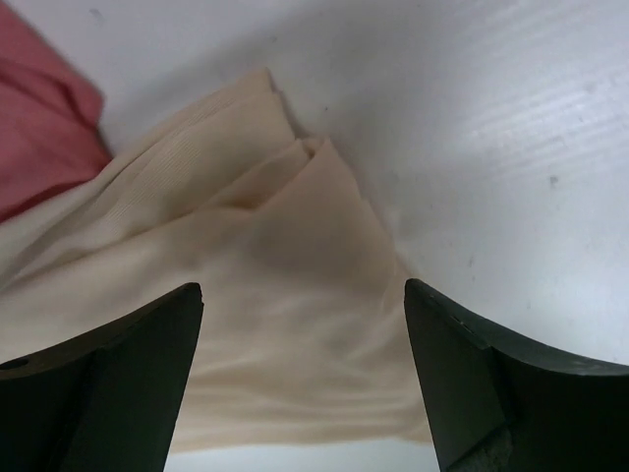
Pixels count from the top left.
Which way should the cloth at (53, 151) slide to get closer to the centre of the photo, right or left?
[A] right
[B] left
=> A
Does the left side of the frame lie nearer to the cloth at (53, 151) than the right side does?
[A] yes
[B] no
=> A
